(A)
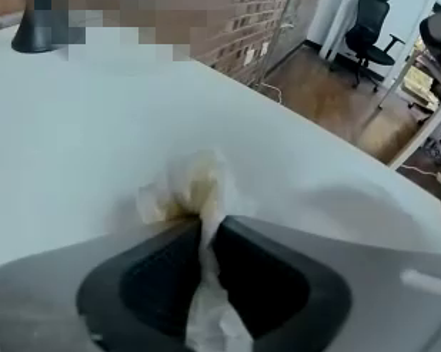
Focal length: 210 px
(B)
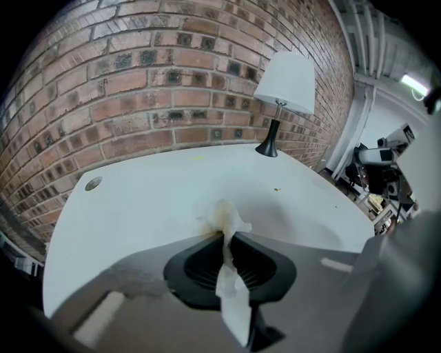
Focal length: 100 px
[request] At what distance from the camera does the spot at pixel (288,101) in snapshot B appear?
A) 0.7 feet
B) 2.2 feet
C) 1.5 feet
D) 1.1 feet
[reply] A)
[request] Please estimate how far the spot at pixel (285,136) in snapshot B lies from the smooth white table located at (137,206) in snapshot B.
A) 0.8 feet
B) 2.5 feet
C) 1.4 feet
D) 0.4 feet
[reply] B)
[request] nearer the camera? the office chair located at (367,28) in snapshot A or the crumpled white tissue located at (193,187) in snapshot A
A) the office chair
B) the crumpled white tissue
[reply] B)
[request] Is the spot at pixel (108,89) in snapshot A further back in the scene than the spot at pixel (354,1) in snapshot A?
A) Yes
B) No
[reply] B)
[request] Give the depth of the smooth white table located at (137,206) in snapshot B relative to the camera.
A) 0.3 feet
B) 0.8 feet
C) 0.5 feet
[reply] C)
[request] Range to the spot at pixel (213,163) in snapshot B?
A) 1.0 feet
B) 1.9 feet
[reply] A)
